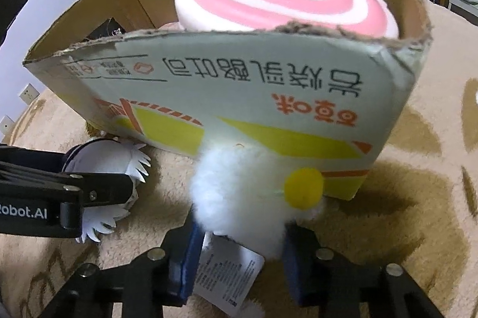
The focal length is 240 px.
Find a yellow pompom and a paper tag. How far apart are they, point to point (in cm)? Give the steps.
Yellow pompom: pixel (305, 188), depth ≈ 8.8 cm
Paper tag: pixel (226, 274), depth ≈ 11.9 cm
Difference in the image plane ≈ 6.4 cm
Depth difference = 11.9 - 8.8 = 3.1 cm
Distance = √(difference in the image plane² + depth difference²) = √(6.4² + 3.1²) = 7.1 cm
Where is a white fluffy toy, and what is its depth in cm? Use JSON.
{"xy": [241, 197], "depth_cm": 9.3}
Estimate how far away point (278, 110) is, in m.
0.07
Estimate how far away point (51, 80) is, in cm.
12.3
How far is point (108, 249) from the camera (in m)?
0.14
